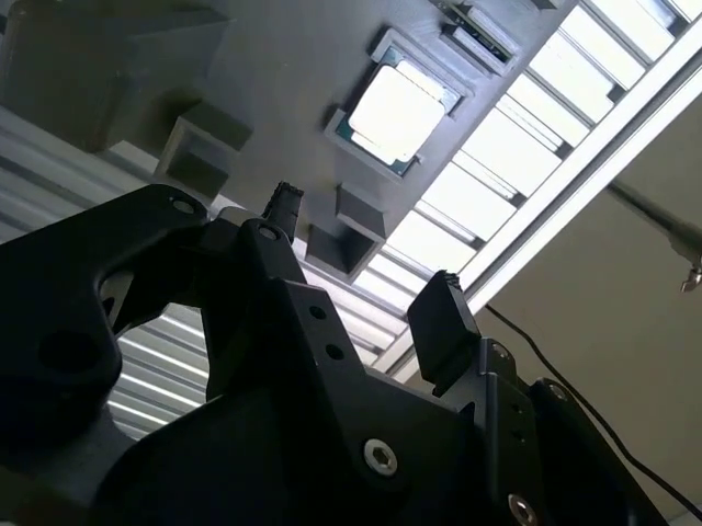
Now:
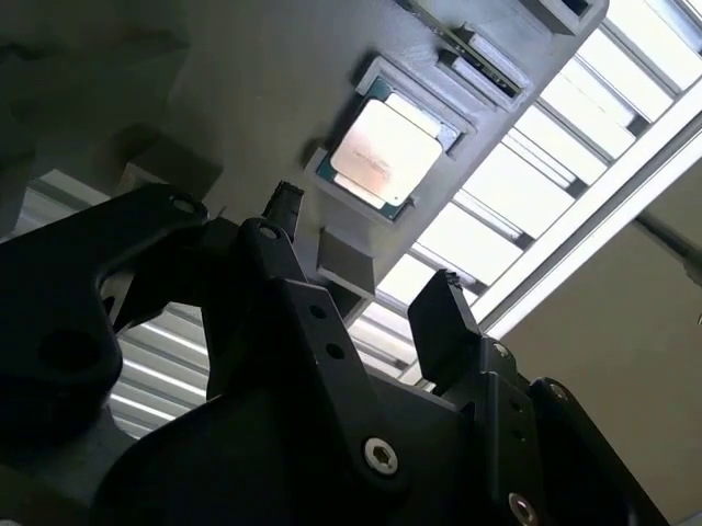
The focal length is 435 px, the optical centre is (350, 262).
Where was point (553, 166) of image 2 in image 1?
[542, 130]
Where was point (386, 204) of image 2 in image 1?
[396, 160]
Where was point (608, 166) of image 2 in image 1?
[590, 129]
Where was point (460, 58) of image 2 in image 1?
[459, 28]
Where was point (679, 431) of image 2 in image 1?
[676, 423]
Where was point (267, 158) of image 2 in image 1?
[292, 120]
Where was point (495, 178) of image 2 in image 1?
[491, 140]
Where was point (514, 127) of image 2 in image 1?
[507, 94]
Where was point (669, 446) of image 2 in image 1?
[666, 438]
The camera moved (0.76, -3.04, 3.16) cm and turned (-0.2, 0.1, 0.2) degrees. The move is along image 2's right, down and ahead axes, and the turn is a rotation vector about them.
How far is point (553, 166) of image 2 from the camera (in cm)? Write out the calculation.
Match in image 1: (542, 130)
Lens distortion: small
Corrected for the turn = (542, 130) rotated by (0.2, -0.1, -0.2) degrees = (541, 128)
Parallax in y = 128 - 166 = -38 px
Pixels from centre = 128 - 262 = -134 px
Depth = (focal length * move down - pixels from centre * move ahead) / parallax = (435 * (-3.04) - (-134) * 3.16) / (-38) = (-1322.4 - (-423.44)) / (-38) = -898.96 / (-38) = 23.7 cm
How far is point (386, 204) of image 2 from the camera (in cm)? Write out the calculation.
Match in image 1: (396, 160)
Lens distortion: small
Corrected for the turn = (396, 160) rotated by (0.2, -0.1, -0.2) degrees = (395, 158)
Parallax in y = 158 - 204 = -46 px
Pixels from centre = 158 - 262 = -104 px
Depth = (focal length * move down - pixels from centre * move ahead) / parallax = (435 * (-3.04) - (-104) * 3.16) / (-46) = (-1322.4 - (-328.64)) / (-46) = -993.76 / (-46) = 21.6 cm
